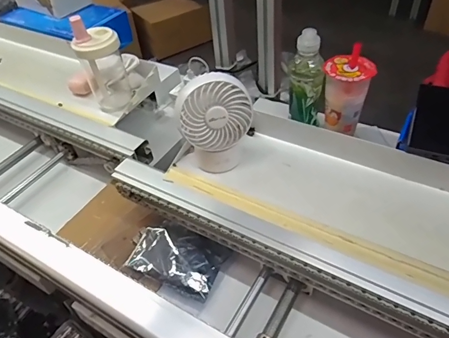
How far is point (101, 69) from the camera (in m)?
0.697
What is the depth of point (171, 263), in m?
0.607
